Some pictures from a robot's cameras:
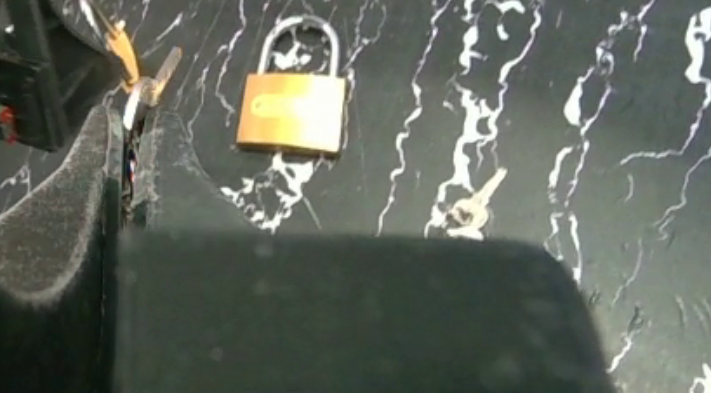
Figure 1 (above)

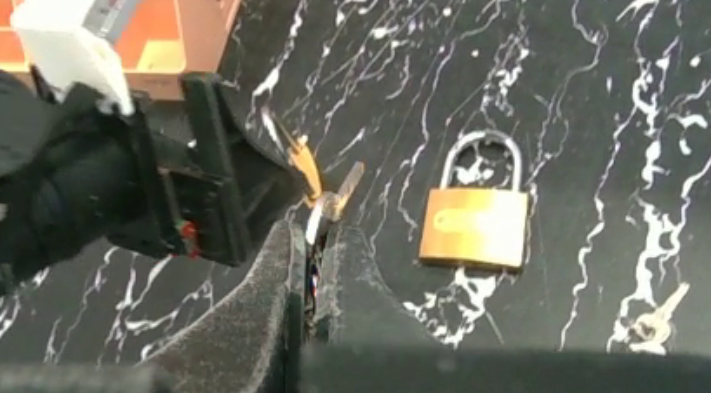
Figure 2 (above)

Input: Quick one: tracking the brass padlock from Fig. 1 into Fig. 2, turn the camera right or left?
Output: right
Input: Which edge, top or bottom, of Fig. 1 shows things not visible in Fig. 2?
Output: bottom
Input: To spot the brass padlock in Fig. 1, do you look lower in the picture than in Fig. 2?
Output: no
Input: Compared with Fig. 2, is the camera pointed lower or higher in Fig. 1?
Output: lower
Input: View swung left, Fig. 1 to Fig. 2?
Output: yes
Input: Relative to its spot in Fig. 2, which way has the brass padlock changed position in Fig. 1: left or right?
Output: left
